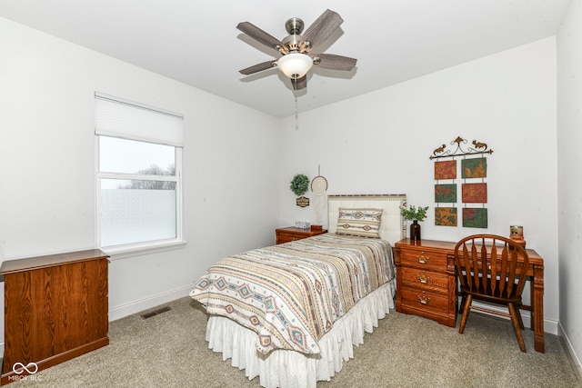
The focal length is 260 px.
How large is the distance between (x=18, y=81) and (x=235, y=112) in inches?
94.5

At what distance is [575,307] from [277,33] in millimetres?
3286

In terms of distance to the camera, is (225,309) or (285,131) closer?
(225,309)

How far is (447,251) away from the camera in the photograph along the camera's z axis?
102 inches

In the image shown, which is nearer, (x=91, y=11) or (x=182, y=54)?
(x=91, y=11)

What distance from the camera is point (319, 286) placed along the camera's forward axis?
1.96 meters

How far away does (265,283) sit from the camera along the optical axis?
1851 millimetres

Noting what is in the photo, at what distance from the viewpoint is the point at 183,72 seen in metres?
3.14

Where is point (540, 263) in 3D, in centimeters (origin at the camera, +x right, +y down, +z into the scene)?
(205, 58, 217)

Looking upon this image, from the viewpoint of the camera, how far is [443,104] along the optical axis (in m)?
3.14

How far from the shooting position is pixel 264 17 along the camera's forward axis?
219cm

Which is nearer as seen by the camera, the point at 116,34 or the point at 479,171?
the point at 116,34

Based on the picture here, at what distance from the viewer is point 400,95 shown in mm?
3477

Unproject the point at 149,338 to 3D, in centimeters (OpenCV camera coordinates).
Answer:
(-131, 134, 245)

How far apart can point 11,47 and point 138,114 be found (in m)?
1.07

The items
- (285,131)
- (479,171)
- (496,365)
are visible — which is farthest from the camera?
(285,131)

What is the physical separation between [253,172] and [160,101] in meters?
1.71

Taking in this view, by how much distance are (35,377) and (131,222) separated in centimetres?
151

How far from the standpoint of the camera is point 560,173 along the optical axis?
7.84 feet

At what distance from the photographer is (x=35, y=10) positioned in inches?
83.1

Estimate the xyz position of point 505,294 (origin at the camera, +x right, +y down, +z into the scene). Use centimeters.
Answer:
(178, 84, 219)

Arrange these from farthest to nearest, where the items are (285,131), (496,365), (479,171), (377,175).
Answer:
(285,131) → (377,175) → (479,171) → (496,365)

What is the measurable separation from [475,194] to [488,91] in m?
1.11
